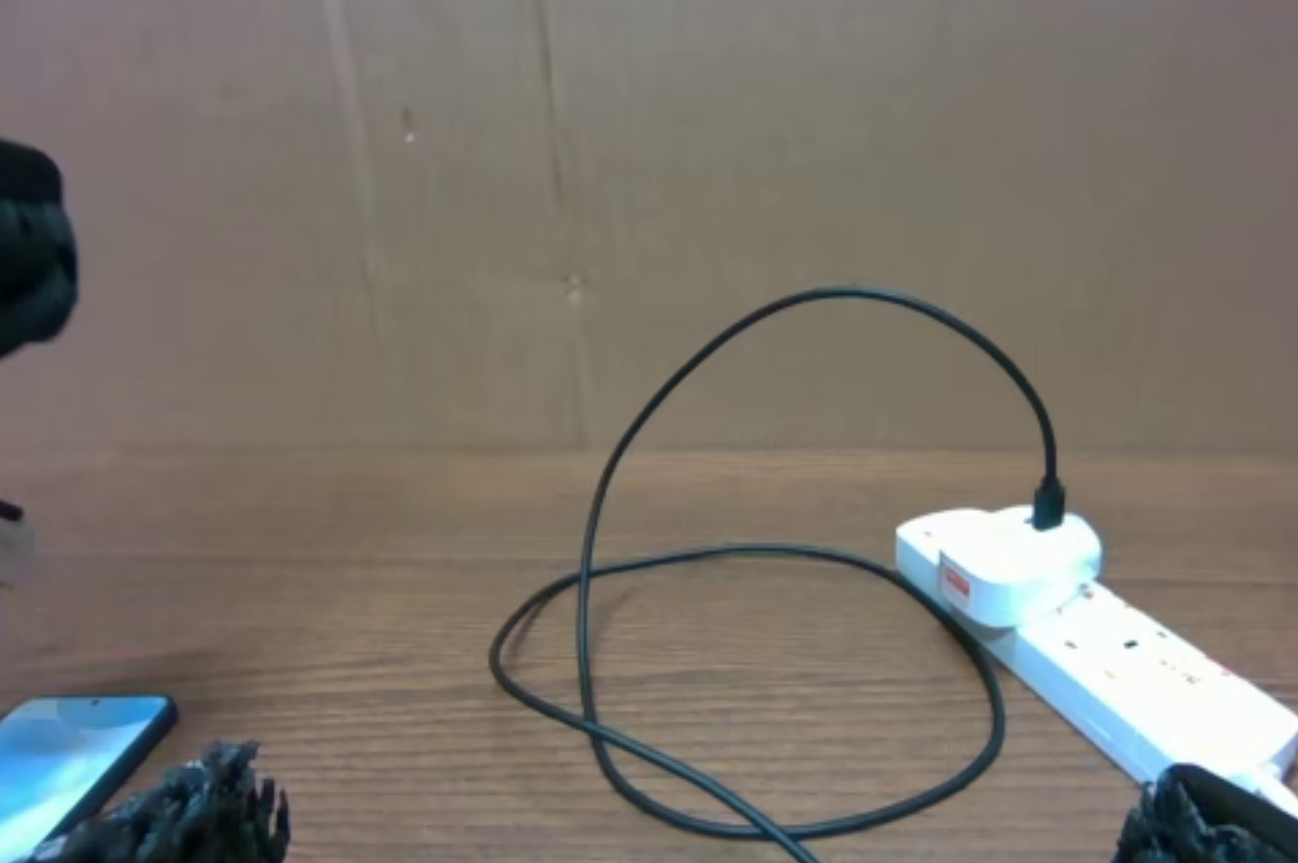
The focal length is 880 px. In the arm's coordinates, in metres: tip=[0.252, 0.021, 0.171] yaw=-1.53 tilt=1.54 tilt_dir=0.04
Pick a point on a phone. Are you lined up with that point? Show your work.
Phone: pixel (12, 761)
Spot straight below the gripper: below the image
Error right in the image ~ -0.304 m
Error up in the image ~ 0.204 m
Image right, in the arm's axes = (cos(yaw), sin(yaw)) = (cos(-1.53), sin(-1.53)) = (0.041, -0.999)
Image up, in the arm's axes = (-sin(yaw), cos(yaw)) = (0.999, 0.041)
Move = error right * image right + error up * image up = -0.304 * (0.041, -0.999) + 0.204 * (0.999, 0.041) = (0.191, 0.312) m
Goal = tip + move = (0.252, 0.021) + (0.191, 0.312) = (0.443, 0.333) m
Length of the move = sqrt(0.191**2 + 0.312**2) = 0.366 m
Lined up (within 0.02 m)? 0.366 >= 0.02, so no
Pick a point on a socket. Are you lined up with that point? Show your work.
Socket: pixel (1098, 639)
Spot straight below the gripper: below the image
Error right in the image ~ 0.153 m
Error up in the image ~ 0.237 m
Image right, in the arm's axes = (cos(yaw), sin(yaw)) = (cos(-1.53), sin(-1.53)) = (0.041, -0.999)
Image up, in the arm's axes = (-sin(yaw), cos(yaw)) = (0.999, 0.041)
Move = error right * image right + error up * image up = 0.153 * (0.041, -0.999) + 0.237 * (0.999, 0.041) = (0.243, -0.143) m
Goal = tip + move = (0.252, 0.021) + (0.243, -0.143) = (0.495, -0.122) m
Length of the move = sqrt(0.243**2 + (-0.143)**2) = 0.282 m
Lined up (within 0.02 m)? 0.282 >= 0.02, so no
